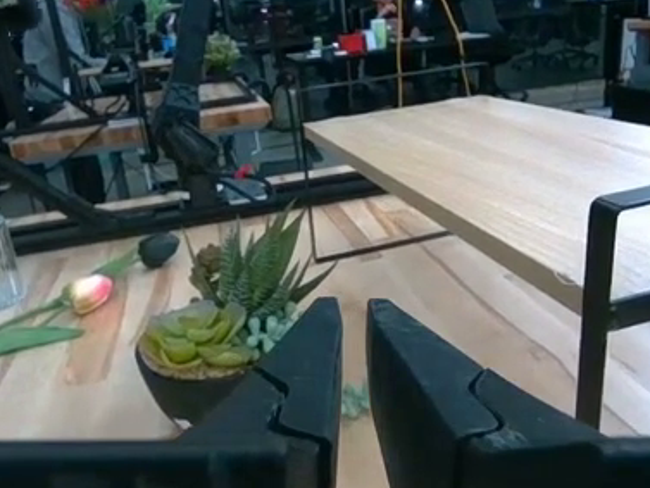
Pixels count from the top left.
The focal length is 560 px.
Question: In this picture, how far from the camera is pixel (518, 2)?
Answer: roughly 376.4 centimetres

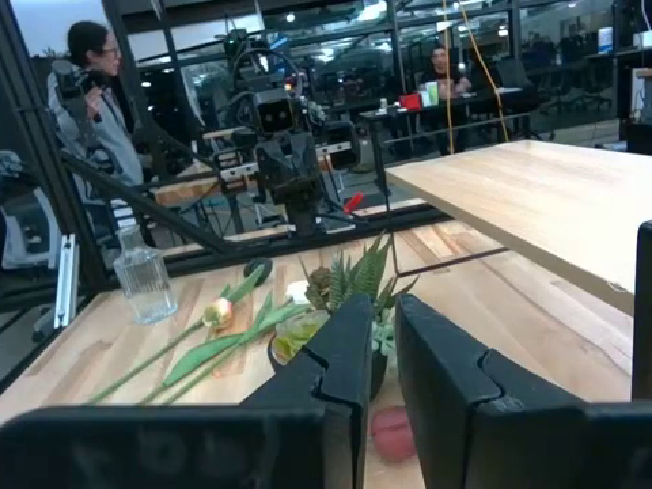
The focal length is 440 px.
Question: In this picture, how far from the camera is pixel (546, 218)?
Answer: roughly 28.7 centimetres

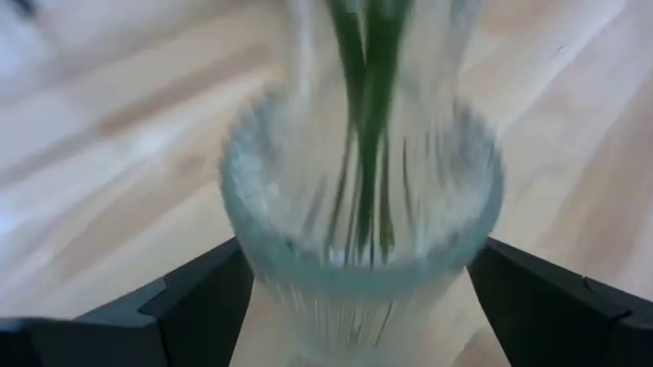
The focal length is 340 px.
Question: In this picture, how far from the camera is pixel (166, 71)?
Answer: roughly 22.4 centimetres

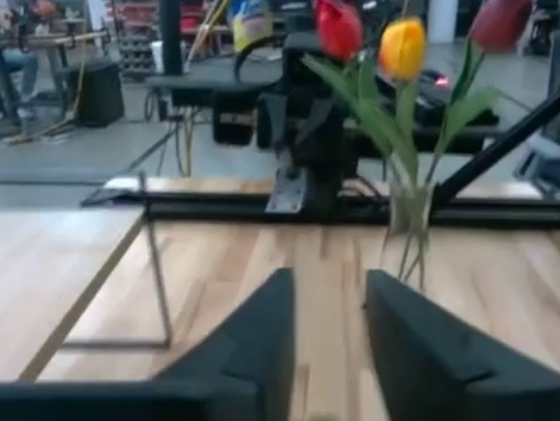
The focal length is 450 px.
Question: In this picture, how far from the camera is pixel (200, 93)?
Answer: roughly 103.5 centimetres

